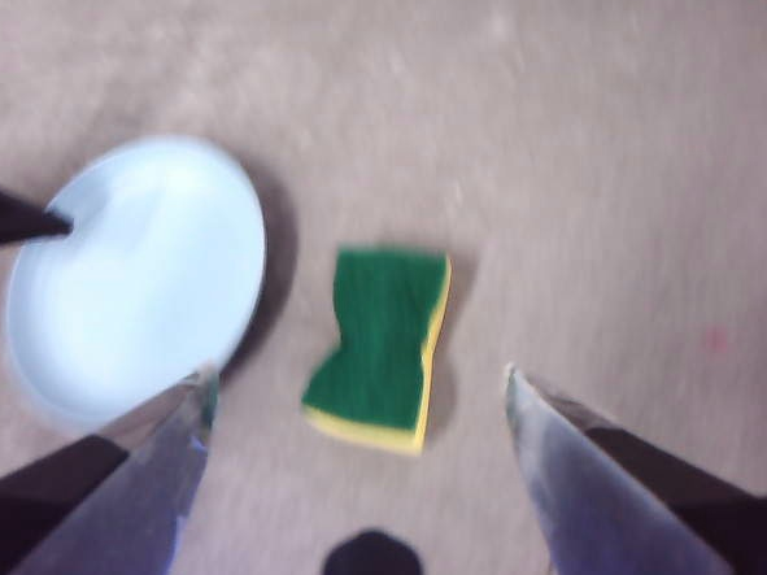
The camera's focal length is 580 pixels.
* **gripper lateral delta to the sponge at <384, 342>:** Right by 1.2 centimetres.
* **jaw tips to the plate at <133, 284> forward along the gripper's axis:** 27.5 centimetres.
* **left or right from the gripper to the plate at <133, 284>:** Left.
* **fingers to the sponge at <384, 342> forward along the gripper's axis:** 16.0 centimetres.
